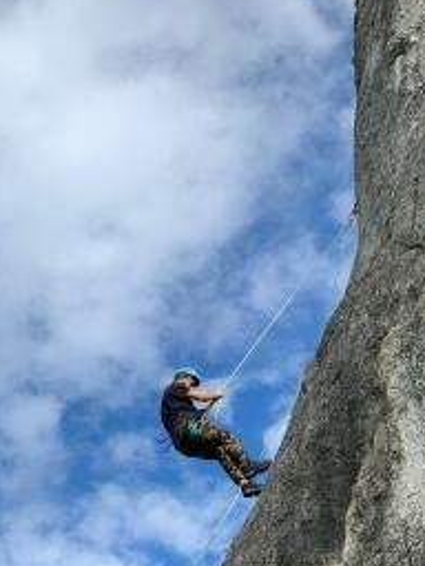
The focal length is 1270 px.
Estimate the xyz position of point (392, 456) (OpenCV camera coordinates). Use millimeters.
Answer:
(1509, 1448, 10455)

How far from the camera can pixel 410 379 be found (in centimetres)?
1075

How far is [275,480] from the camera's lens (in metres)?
11.8

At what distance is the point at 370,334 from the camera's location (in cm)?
1162

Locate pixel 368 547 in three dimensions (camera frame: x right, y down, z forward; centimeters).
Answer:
(128, 216, 1018)

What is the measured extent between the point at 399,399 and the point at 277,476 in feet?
5.62

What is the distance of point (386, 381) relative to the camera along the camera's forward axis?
36.0 ft

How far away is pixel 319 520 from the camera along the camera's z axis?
429 inches

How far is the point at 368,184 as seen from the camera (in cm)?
1481

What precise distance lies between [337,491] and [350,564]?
0.84 metres

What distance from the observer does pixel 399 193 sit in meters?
13.1

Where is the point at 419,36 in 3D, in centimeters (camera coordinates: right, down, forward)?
(241, -285, 1501)

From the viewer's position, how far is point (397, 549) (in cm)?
986

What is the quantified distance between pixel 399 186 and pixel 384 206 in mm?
397

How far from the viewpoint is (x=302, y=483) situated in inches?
447

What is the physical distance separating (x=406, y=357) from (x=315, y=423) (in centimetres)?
125
